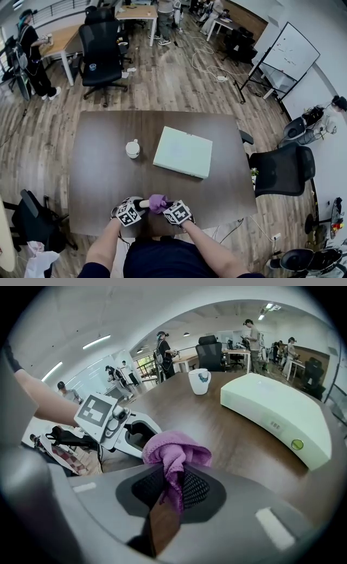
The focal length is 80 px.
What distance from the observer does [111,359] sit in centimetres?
319.3

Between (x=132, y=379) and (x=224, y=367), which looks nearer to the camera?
(x=224, y=367)

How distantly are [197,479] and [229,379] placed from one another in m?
0.50

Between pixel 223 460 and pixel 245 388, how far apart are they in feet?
0.65

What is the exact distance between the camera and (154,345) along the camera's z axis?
12.149ft

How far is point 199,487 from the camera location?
0.06m

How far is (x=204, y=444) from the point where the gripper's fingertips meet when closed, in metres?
0.11

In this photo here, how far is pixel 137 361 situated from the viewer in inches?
166.07

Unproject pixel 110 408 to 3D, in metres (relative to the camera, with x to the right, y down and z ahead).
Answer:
(-0.128, -0.026, 0.139)

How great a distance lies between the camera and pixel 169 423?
26.6 cm

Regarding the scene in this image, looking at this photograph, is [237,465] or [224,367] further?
[224,367]

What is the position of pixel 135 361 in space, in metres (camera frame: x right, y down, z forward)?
(-2.394, -3.765, 4.166)

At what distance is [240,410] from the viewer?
18.9cm

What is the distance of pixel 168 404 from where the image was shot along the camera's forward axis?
1.162 feet

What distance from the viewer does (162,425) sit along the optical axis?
0.27 meters

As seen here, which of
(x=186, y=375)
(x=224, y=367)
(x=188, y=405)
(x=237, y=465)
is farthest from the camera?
(x=224, y=367)

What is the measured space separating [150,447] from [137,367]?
5.98 metres

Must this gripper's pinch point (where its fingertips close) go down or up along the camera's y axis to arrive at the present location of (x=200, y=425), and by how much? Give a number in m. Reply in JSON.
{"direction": "up", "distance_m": 0.042}

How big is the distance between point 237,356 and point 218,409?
405.0cm

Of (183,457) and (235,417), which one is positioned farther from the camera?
(235,417)

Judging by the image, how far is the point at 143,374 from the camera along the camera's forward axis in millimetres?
4666

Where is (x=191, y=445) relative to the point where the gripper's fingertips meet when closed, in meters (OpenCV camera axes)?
(0.030, -0.019, 0.003)

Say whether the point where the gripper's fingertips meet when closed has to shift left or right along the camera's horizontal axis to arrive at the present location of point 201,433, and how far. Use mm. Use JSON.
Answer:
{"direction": "right", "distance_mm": 78}

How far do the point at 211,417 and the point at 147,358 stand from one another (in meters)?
5.64

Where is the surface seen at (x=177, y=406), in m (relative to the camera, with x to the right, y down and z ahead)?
(0.014, -0.061, 0.324)

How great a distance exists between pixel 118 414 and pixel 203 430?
0.20 metres

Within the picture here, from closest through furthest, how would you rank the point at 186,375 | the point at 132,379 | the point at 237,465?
the point at 237,465 → the point at 186,375 → the point at 132,379
